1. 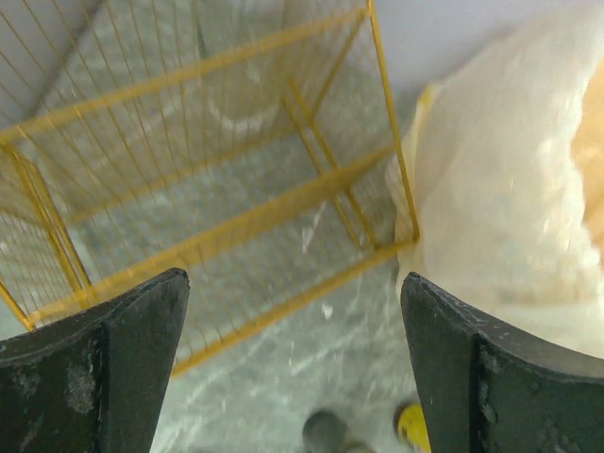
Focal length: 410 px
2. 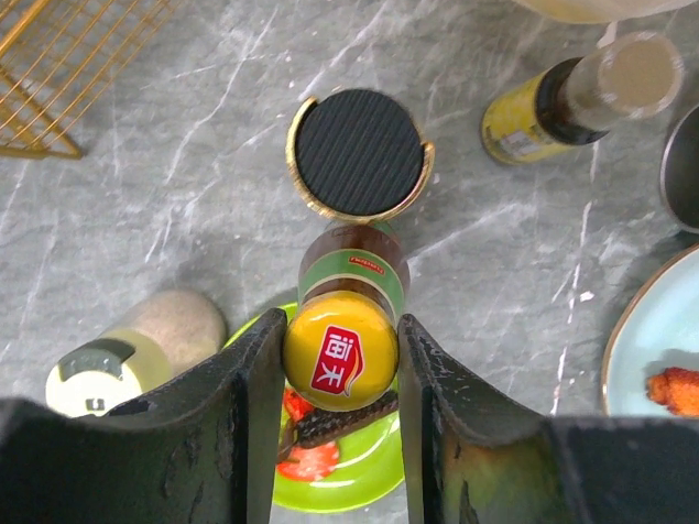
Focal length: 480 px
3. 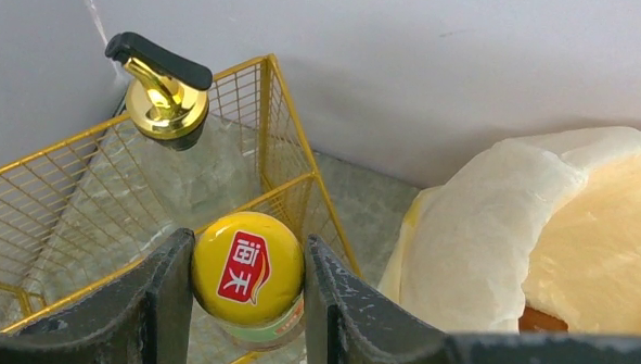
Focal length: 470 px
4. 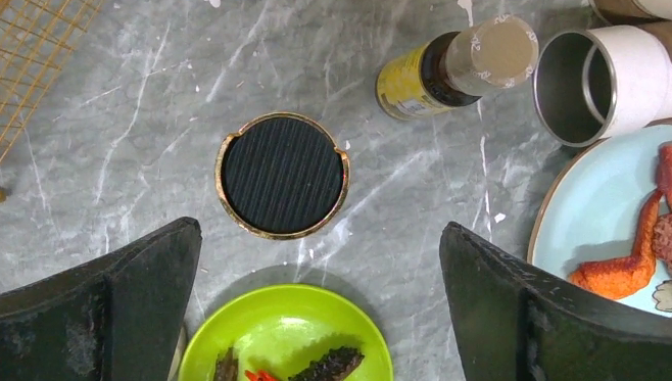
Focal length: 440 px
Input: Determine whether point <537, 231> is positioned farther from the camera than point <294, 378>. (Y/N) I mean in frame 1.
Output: N.
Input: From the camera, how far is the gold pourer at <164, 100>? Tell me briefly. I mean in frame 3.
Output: Looks like 18.8 centimetres.
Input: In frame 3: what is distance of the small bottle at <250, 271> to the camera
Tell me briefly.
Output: 11.9 centimetres.
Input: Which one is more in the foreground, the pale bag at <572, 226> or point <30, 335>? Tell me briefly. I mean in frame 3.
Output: I'd say point <30, 335>.
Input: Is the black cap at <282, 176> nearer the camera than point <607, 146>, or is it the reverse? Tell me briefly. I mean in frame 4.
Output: The nearer one is the black cap at <282, 176>.
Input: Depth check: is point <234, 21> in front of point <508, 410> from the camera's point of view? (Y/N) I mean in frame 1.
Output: N.
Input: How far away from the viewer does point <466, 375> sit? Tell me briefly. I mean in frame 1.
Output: 8.6 centimetres.
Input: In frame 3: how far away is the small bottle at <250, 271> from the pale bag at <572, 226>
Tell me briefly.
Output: Somewhere around 35.2 centimetres.
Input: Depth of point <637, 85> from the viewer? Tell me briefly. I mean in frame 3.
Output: Its depth is about 32.3 centimetres.
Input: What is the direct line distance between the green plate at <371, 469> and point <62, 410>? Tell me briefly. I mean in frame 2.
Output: Close to 20.0 centimetres.
